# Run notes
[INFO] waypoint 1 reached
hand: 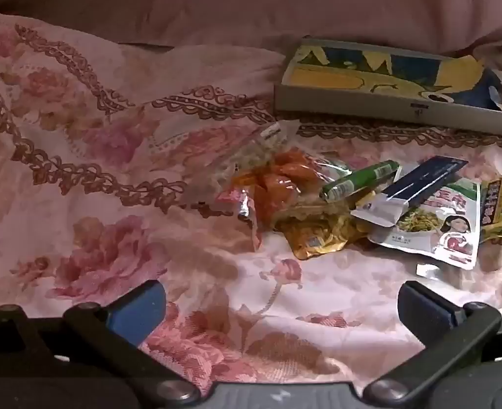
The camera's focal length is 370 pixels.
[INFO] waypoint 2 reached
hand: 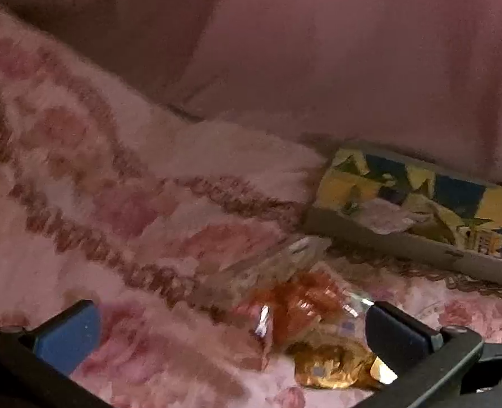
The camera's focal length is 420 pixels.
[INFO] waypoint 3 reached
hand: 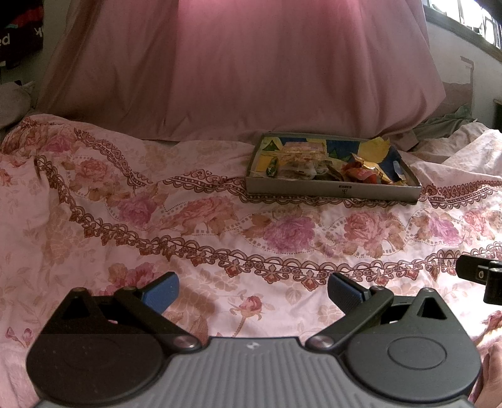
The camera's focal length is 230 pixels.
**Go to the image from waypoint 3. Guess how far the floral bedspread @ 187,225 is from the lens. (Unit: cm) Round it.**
38 cm.

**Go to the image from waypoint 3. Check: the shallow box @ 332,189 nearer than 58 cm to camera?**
Yes.

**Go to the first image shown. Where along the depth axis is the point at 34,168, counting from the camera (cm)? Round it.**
41 cm.

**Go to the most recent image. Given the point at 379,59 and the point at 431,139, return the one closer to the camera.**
The point at 379,59.

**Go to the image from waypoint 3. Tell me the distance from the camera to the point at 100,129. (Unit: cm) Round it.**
50 cm.

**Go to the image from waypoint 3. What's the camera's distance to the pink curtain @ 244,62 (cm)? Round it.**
60 cm.

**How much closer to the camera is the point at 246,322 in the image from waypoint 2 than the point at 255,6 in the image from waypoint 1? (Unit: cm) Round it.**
38 cm.

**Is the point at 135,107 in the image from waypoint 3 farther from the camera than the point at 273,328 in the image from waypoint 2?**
Yes.

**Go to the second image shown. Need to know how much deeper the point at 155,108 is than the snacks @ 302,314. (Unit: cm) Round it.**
32 cm.

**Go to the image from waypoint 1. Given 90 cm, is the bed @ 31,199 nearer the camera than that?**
Yes.

